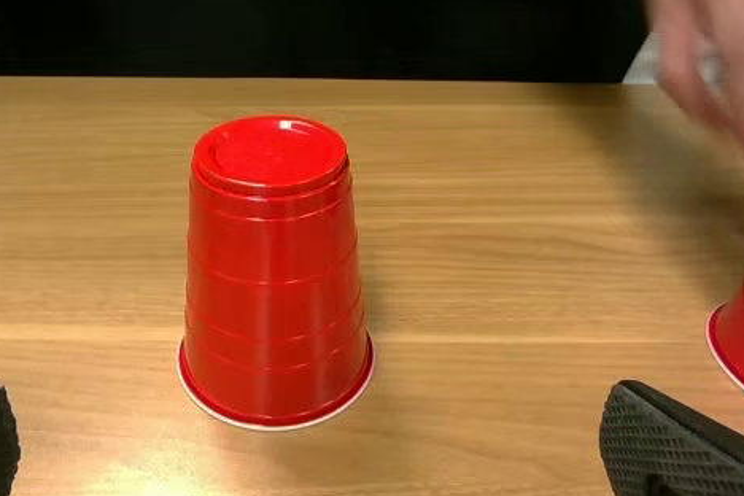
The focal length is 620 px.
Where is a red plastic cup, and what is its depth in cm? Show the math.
Location: (277, 356)
Edge pixels: (275, 116), (275, 428)
Apparent size = 428 − 116 = 312 px
Real size ≈ 13.7 cm
Depth = focal length × real size ÷ apparent size = 620 × 13.7 ÷ 312 = 27.2 cm
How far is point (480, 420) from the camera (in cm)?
27.6
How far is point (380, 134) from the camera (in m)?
0.52
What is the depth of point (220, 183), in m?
0.25
